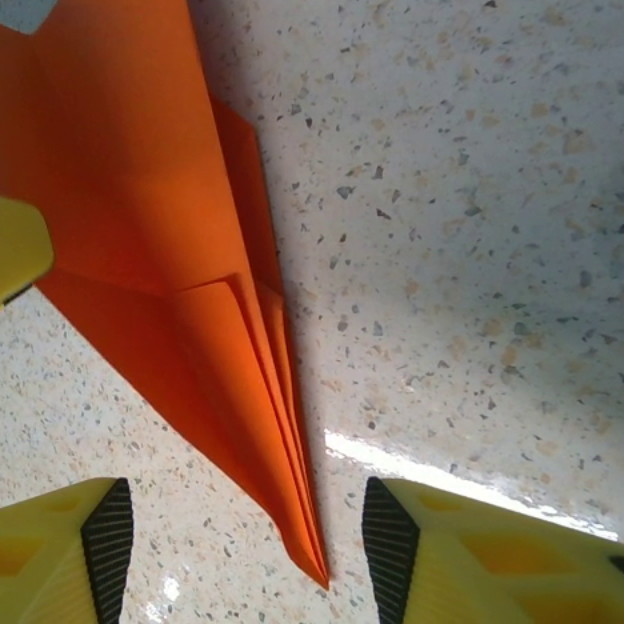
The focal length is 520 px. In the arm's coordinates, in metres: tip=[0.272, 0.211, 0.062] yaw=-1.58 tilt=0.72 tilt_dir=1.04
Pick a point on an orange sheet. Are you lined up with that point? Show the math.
Orange sheet: at (139, 167)
Going straight down, the gripper lands at: (375, 419)
Error right in the image ≈ -0.079 m
Error up in the image ≈ 0.072 m
Image right, in the arm's axes = (cos(yaw), sin(yaw)) = (cos(-1.58), sin(-1.58)) = (-0.009, -1.000)
Image up, in the arm's axes = (-sin(yaw), cos(yaw)) = (1.000, -0.009)
Move = error right · image right + error up · image up = -0.079 · (-0.009, -1.000) + 0.072 · (1.000, -0.009) = (0.073, 0.078) m
New position = tip + move = (0.272, 0.211) + (0.073, 0.078) = (0.345, 0.289) m
Length of the move = √(0.073² + 0.078²) = 0.107 m
Lined up (within 0.02 m)? 0.107 ≥ 0.02, so no
